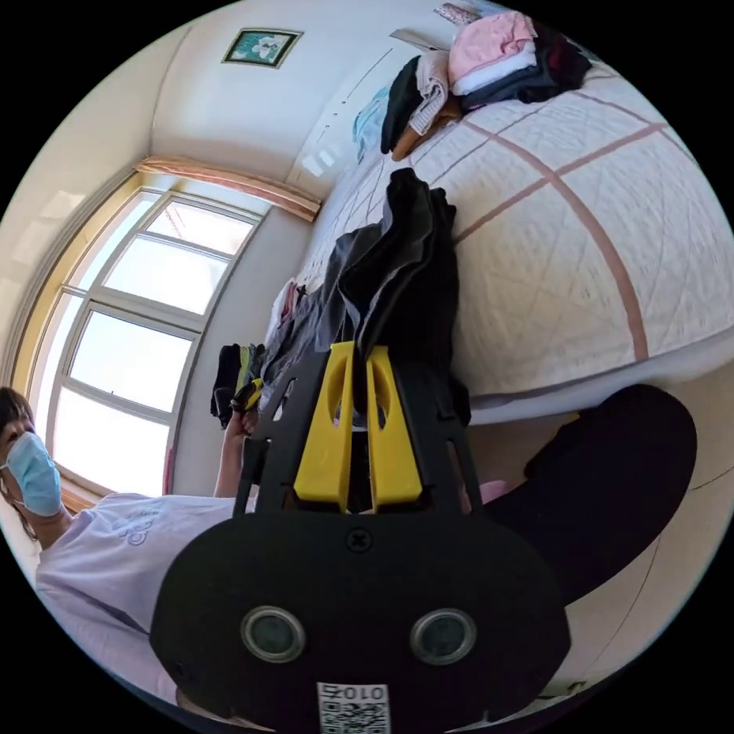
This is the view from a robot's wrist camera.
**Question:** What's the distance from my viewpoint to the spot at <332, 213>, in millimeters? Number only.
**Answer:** 1243

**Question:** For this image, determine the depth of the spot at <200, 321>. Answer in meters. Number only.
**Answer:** 1.411

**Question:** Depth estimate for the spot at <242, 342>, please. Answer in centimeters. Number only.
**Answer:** 141.4

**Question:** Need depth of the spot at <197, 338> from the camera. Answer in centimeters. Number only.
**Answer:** 137.0

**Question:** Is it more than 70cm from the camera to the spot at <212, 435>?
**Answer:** yes

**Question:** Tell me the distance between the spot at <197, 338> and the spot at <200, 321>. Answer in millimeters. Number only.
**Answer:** 142

